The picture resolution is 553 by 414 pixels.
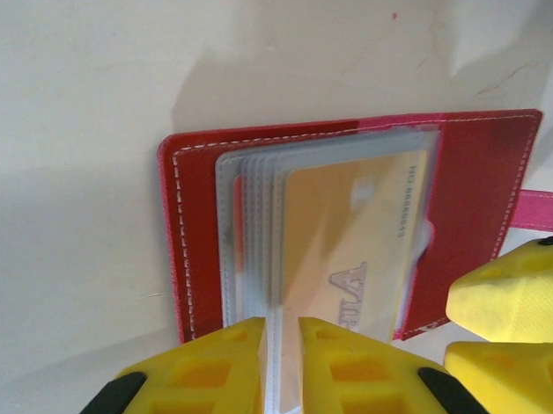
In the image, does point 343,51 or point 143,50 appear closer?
point 143,50

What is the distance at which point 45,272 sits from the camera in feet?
0.244

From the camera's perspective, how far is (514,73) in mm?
147

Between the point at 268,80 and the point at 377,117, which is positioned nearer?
the point at 268,80

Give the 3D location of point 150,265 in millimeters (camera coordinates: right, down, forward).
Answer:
(-32, 15, 87)

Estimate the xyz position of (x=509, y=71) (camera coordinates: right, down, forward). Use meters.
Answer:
(0.098, -0.057, 0.144)

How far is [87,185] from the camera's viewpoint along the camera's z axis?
73mm

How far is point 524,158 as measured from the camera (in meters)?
0.164

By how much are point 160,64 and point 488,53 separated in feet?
0.409

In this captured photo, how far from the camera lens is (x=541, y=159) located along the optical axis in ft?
0.627

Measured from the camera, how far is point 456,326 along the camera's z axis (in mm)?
208

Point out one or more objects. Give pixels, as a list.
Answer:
- clear sleeves (250, 243)

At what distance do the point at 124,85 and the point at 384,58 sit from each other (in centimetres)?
7.6

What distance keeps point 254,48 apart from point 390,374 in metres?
0.076

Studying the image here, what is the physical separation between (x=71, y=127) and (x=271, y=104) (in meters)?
0.046

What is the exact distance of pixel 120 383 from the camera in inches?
2.41

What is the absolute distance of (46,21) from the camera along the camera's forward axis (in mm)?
60
